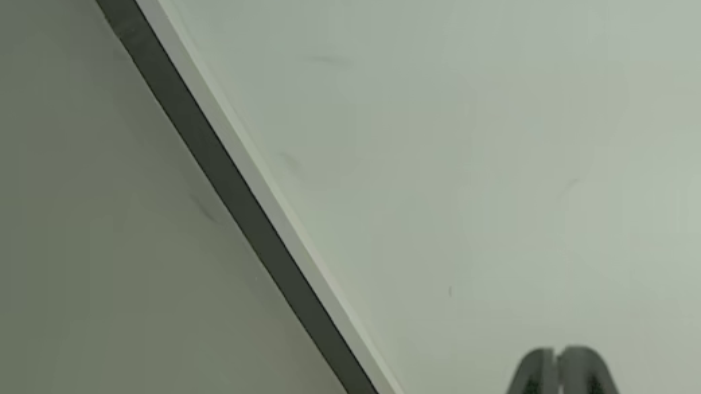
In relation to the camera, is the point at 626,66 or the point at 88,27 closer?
the point at 626,66

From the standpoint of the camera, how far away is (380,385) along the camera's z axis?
81.5 cm

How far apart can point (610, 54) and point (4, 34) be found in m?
0.522

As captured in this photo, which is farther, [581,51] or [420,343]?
[420,343]

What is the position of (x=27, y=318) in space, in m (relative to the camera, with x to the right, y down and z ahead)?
(-0.245, 0.098, 0.584)

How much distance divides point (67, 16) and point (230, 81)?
14.9 centimetres

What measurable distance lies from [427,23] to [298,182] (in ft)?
0.735

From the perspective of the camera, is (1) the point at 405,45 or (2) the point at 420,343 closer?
(1) the point at 405,45

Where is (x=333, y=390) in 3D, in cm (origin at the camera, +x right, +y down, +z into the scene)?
(-2.4, 23.9, 82.9)

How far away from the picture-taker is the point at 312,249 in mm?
793

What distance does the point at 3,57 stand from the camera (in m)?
0.665

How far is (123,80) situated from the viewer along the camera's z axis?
0.764 m

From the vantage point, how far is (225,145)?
0.776 m

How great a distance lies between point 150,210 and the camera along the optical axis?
0.724 meters

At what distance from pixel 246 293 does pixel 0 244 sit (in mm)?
252

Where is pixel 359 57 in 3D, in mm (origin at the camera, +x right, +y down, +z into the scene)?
(13, -134, 696)

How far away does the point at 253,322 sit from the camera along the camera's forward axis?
77.7 cm

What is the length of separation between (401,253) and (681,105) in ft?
1.108

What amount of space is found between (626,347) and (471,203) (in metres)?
0.241

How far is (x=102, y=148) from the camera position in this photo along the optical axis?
711 mm

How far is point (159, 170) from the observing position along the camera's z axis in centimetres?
75.8
